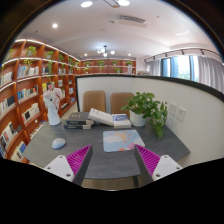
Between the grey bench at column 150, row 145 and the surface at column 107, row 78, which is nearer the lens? the grey bench at column 150, row 145
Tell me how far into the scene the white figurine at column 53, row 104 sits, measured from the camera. 597 mm
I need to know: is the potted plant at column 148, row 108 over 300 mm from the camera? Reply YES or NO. YES
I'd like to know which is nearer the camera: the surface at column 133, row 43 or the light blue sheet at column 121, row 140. the light blue sheet at column 121, row 140
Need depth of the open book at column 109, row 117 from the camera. 763 mm
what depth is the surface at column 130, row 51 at 3025 mm
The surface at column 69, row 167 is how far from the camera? 74 mm
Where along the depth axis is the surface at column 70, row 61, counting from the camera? 2899 mm
